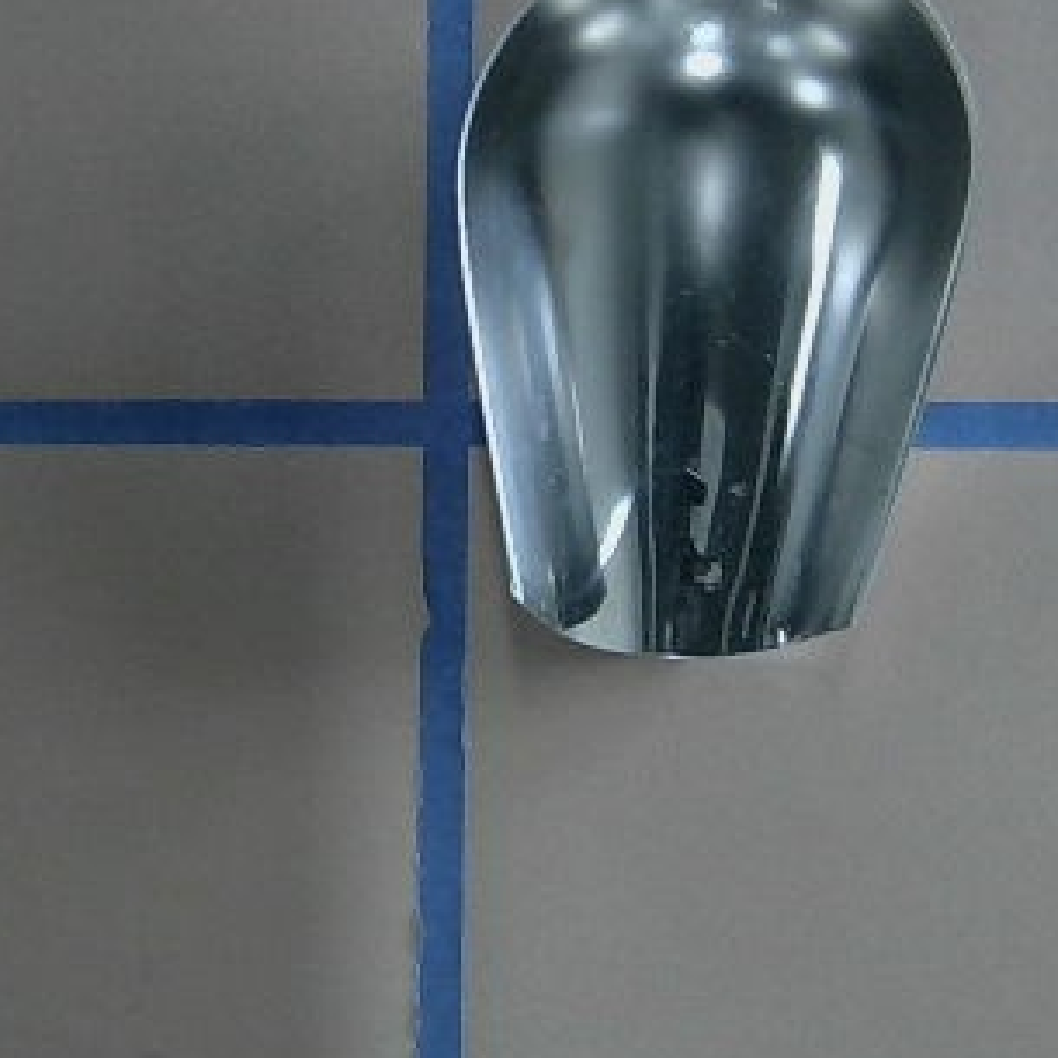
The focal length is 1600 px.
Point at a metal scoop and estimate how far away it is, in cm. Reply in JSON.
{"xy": [712, 282], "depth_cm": 31.3}
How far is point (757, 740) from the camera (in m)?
0.343
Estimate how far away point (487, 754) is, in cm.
34.8
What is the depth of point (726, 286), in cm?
31.2
